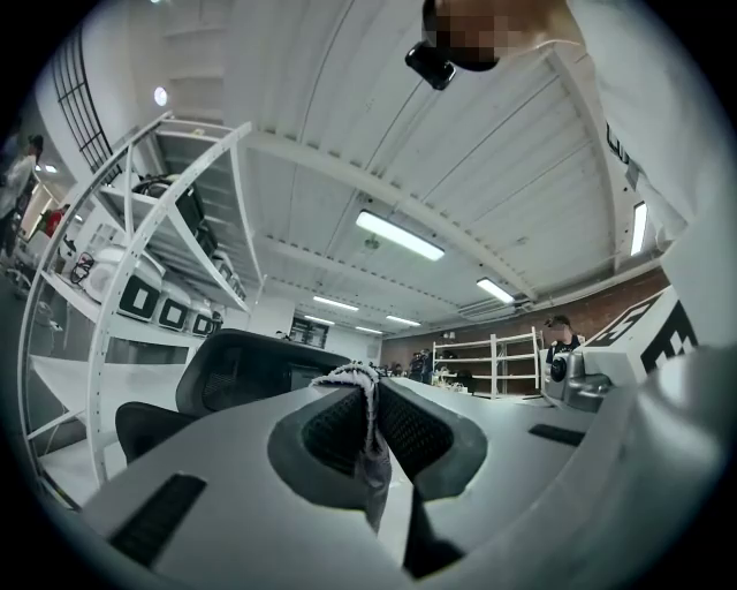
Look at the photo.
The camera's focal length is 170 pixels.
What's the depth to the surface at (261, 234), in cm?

Roughly 284.1 centimetres from the viewpoint.

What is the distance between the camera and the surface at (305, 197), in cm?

Maybe 203.6 centimetres.

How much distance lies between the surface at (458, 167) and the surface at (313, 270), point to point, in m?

Best guess: 3.354 metres.

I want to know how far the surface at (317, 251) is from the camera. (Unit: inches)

The camera is 126.2 inches from the surface at (317, 251).

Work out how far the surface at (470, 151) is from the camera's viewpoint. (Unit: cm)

121.2 centimetres, roughly.

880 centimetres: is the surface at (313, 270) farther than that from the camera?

Nope.

